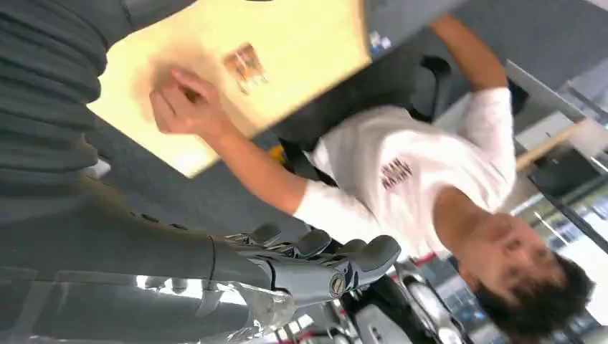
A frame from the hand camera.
est. distance point [468, 171] to point [506, 145] (m):
0.125
distance point [244, 44] to point [153, 64] (m):
0.148
point [506, 145] camera depth (m):
0.817
